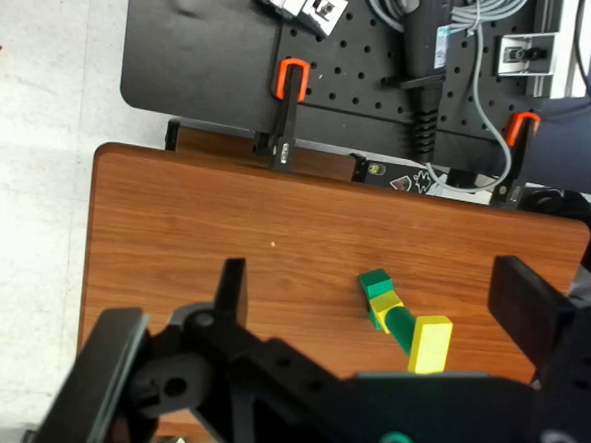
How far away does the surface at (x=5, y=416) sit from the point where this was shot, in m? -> 1.35 m
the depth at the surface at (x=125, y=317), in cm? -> 11 cm
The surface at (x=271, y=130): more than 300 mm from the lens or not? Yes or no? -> Yes
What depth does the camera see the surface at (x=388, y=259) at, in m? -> 0.54 m
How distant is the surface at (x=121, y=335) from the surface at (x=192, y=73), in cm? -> 38 cm
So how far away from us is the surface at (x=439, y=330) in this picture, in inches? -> 16 in
